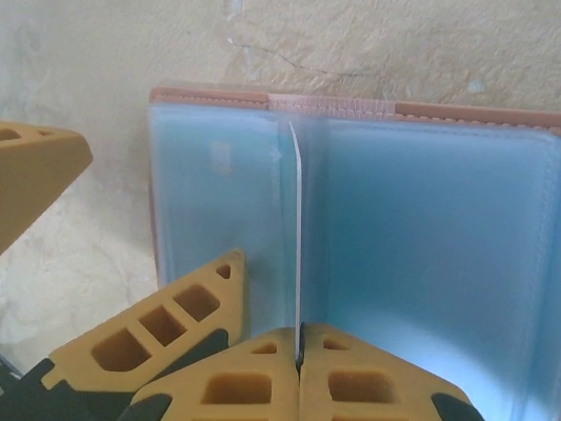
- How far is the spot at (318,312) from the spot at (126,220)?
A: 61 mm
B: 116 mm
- B
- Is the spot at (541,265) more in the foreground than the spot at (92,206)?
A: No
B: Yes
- B
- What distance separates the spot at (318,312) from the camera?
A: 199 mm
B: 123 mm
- B
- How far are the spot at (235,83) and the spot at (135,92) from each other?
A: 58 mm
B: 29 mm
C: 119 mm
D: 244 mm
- A
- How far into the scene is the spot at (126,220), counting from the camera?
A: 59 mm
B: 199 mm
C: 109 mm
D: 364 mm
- B
